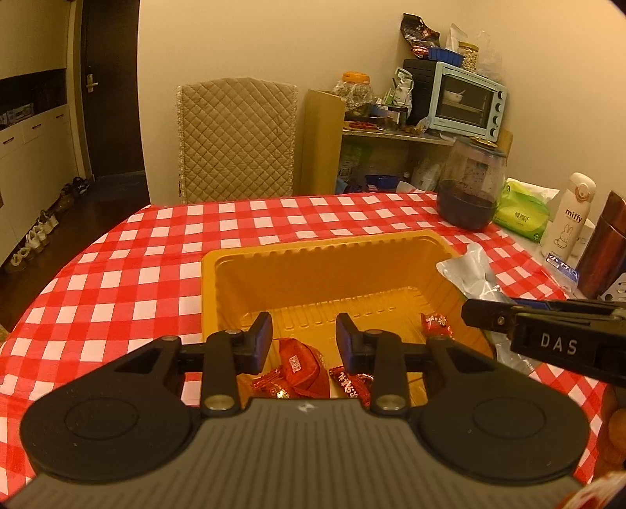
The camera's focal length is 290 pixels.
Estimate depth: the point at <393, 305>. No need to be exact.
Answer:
32 centimetres
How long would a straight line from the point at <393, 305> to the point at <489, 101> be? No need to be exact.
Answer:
124 centimetres
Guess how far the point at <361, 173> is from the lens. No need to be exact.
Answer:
134 centimetres
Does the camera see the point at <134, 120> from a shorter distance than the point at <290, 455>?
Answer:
No
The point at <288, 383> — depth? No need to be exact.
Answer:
21 centimetres
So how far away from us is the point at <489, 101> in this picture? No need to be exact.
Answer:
101 centimetres
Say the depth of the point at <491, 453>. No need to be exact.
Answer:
4 centimetres
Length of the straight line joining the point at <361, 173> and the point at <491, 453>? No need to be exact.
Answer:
138 centimetres
